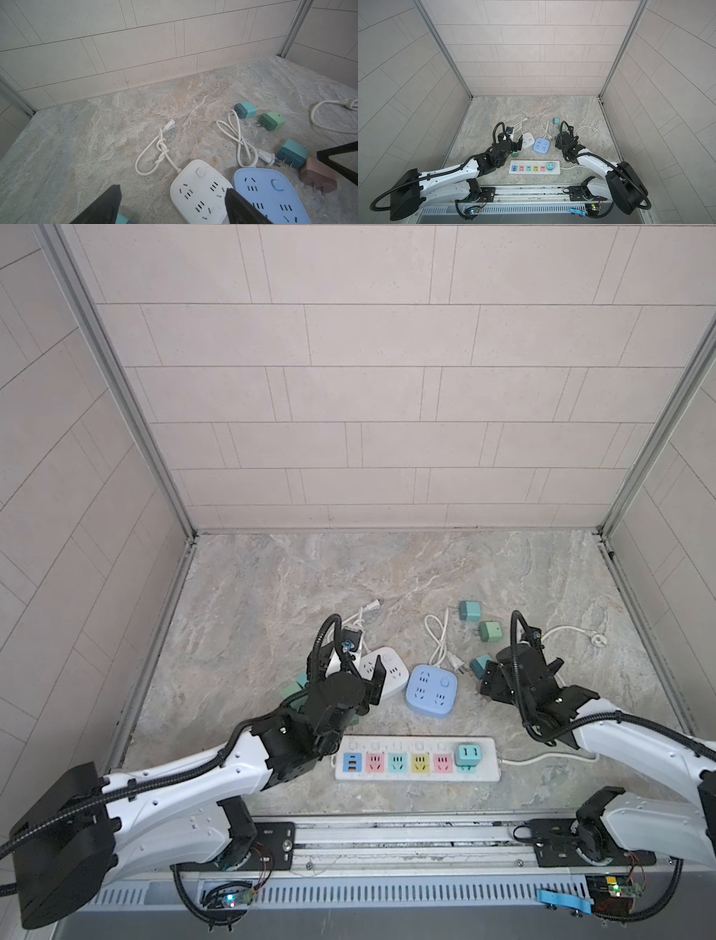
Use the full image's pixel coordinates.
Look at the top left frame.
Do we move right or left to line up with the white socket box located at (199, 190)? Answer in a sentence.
Pretty sure it's right.
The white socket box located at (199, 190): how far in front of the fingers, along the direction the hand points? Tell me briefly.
Roughly 3.4 inches ahead of the tips.
